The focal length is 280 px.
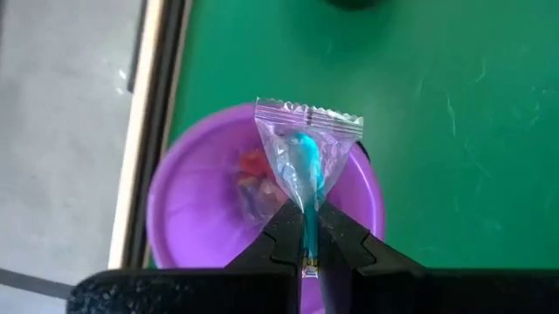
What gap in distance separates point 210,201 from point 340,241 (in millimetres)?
236

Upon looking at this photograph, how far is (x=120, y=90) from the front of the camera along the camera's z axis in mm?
1158

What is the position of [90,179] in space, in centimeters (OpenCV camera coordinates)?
(-82.1, 8.3, 120.2)

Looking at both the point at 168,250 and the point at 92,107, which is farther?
the point at 92,107

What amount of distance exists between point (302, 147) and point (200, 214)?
0.183 meters

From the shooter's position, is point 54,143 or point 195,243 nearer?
point 195,243

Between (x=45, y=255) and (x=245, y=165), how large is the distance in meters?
1.447

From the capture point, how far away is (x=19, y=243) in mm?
1247

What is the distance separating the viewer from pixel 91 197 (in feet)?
3.969

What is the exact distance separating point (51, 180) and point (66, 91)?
393 mm

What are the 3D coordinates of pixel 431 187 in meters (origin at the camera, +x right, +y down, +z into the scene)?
(0.175, 0.032, 0.330)

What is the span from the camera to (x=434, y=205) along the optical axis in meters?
0.333

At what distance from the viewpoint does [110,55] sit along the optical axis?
114.5 centimetres

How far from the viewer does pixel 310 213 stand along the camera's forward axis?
9.1 cm

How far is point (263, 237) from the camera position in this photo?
72 mm

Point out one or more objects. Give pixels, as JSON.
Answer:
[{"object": "clear-wrapped candy", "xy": [306, 161]}]

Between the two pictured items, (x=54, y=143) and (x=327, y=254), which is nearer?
(x=327, y=254)

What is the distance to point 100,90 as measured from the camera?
116.1 centimetres
